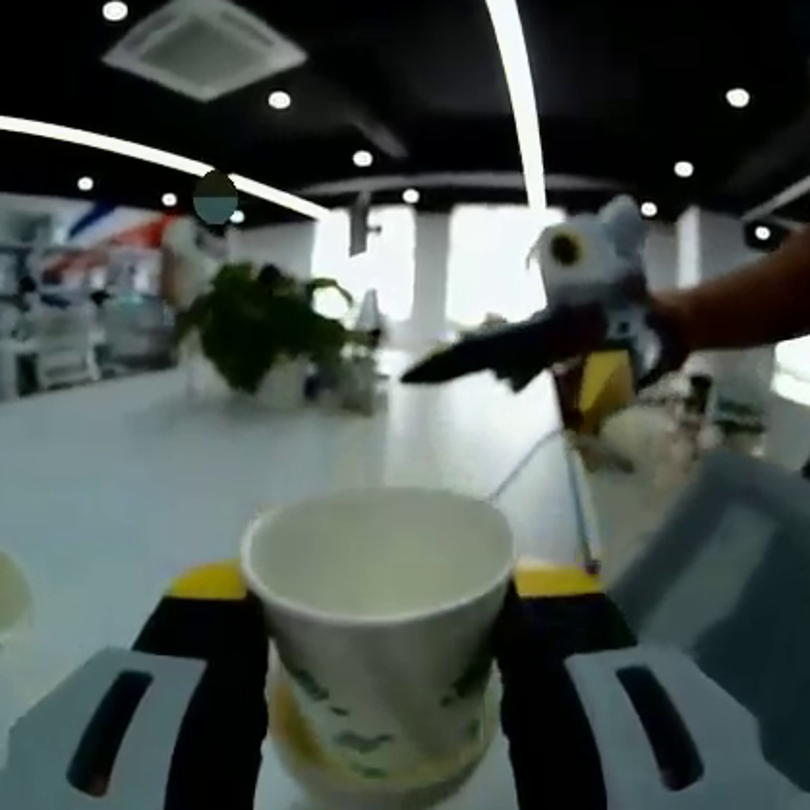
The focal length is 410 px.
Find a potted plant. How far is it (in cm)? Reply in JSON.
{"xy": [258, 323], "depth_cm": 70.9}
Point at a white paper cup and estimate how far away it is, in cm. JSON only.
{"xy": [377, 584], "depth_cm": 12.0}
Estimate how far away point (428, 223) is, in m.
5.268
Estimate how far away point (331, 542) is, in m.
0.118
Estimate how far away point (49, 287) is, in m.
3.687
